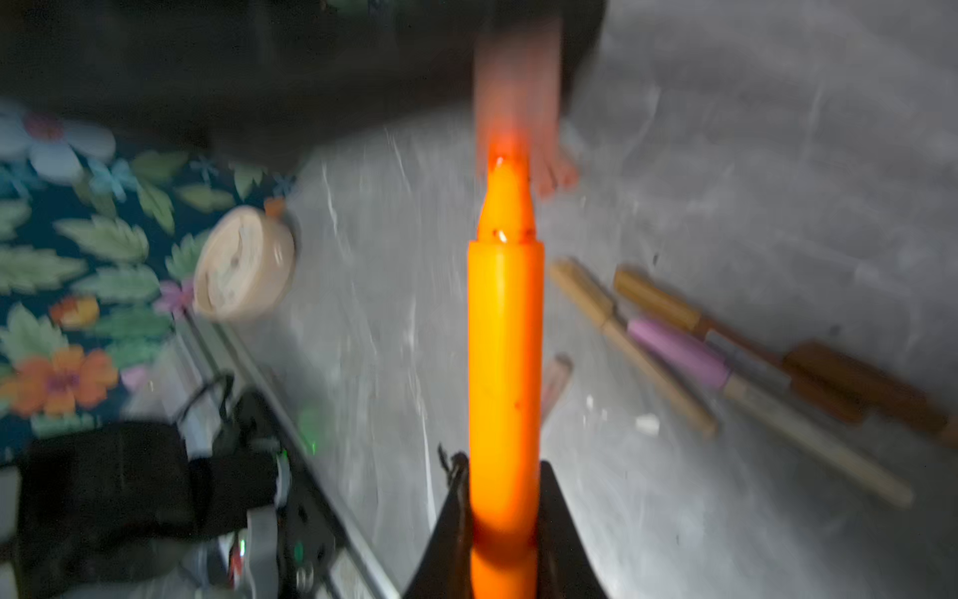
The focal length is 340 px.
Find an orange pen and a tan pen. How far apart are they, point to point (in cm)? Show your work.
Orange pen: at (507, 254), depth ≈ 6.5 cm
Tan pen: at (570, 277), depth ≈ 22.9 cm
Offset across the image ≈ 4.6 cm
Depth offset = 22.9 − 6.5 = 16.4 cm
Total distance = √(offset across the image² + depth offset²) = √(4.6² + 16.4²) = 17.0 cm
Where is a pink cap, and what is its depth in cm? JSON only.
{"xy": [663, 340], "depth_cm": 19.7}
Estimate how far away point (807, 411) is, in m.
0.17
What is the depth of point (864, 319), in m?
0.17
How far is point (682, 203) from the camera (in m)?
0.22
